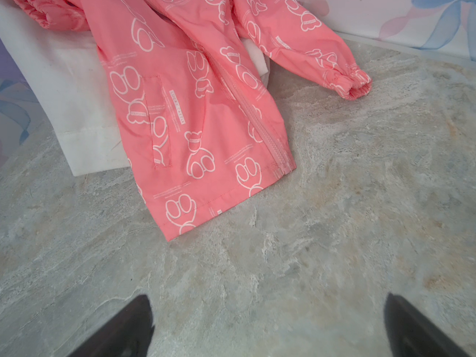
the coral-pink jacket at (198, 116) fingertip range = 28.5 cm.
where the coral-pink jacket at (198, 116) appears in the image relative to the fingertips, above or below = Above.
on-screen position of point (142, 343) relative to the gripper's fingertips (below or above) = Below.
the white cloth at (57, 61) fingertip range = 38.5 cm.
